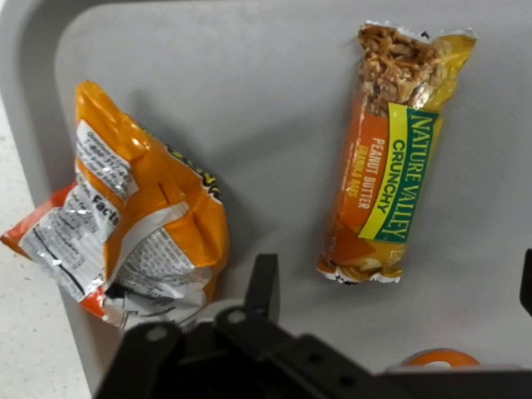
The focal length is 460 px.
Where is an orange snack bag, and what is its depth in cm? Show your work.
Position in the image: (175, 211)
Endpoints: (64, 292), (176, 151)
Apparent size = sqrt((176 - 64)^2 + (292 - 151)^2) = 180 px
Actual size: about 8.8 cm
Distance = focal length * actual size / apparent size = 460 * 8.8 / 180 = 22.5 cm
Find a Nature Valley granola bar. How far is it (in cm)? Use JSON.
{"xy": [390, 167], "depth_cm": 20.4}
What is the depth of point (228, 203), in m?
0.250
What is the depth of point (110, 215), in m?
0.190
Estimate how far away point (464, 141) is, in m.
0.229
